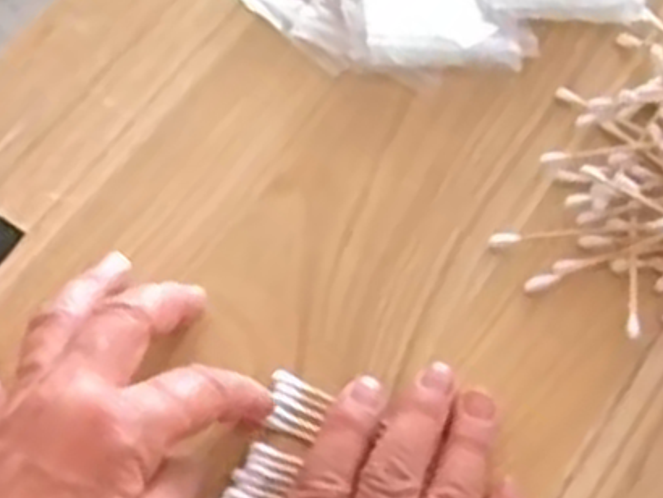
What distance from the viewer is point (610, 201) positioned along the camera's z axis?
0.511 m

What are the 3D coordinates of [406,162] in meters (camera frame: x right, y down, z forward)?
(0.031, -0.035, 0.526)

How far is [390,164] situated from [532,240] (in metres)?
0.066

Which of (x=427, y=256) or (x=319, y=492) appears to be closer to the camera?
(x=319, y=492)

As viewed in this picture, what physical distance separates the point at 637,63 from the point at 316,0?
0.142 metres

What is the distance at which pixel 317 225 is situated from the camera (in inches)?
20.03

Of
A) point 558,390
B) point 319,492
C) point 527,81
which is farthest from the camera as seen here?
point 527,81

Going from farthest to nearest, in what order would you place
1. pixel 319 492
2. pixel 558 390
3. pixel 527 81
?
pixel 527 81
pixel 558 390
pixel 319 492

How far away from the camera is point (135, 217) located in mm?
506

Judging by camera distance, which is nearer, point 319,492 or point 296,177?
point 319,492

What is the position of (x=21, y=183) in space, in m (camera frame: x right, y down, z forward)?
(-0.126, -0.027, 0.510)

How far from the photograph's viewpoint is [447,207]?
1.694 ft

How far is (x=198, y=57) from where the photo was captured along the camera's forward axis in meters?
0.546

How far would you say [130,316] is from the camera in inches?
16.98

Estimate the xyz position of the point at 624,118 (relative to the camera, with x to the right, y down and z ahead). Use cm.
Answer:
(12.2, -5.4, 53.8)

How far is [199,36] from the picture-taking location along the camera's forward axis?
0.552 m

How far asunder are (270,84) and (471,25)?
9.0cm

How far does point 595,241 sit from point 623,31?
0.354 ft

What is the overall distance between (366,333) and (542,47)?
0.156 meters

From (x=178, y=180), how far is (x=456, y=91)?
0.124 m

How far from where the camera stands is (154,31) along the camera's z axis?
0.552 m

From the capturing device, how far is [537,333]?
492mm
